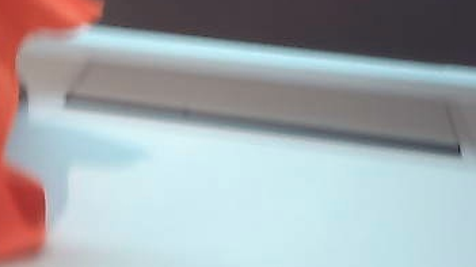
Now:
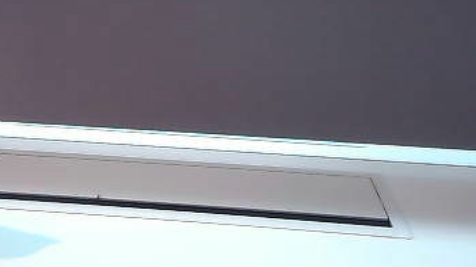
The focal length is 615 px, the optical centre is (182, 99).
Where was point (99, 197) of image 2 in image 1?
[188, 110]
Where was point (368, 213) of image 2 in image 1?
[440, 140]
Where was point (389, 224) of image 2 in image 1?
[459, 153]
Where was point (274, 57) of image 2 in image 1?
out of view
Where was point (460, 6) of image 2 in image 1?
out of view
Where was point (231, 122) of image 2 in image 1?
[313, 42]
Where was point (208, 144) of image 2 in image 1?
[289, 61]
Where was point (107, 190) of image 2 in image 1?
[195, 105]
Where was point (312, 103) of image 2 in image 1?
[397, 28]
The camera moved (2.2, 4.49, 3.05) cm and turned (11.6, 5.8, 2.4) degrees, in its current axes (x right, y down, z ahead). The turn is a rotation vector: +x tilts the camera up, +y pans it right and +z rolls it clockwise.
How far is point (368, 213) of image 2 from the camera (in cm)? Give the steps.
Same point in image 1: (440, 140)
Lens distortion: small
With the camera's turn undone = (440, 140) rotated by (-11.6, -5.8, -2.4) degrees = (380, 255)
Shift in y = 255 - 213 = 42 px
Pixels from centre = 255 - 99 = 156 px
Depth = (focal length · move down - pixels from centre · move ahead) / shift = (615 · 4.49 - 156 · 3.05) / 42 = (2761.35 - 475.8) / 42 = 2285.55 / 42 = 54.4 cm
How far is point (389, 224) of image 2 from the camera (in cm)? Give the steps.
Same point in image 1: (459, 153)
Lens distortion: small
With the camera's turn undone = (459, 153) rotated by (-11.6, -5.8, -2.4) degrees = (400, 267)
Shift in y = 267 - 224 = 43 px
Pixels from centre = 267 - 99 = 168 px
Depth = (focal length · move down - pixels from centre · move ahead) / shift = (615 · 4.49 - 168 · 3.05) / 43 = (2761.35 - 512.4) / 43 = 2248.95 / 43 = 52.3 cm
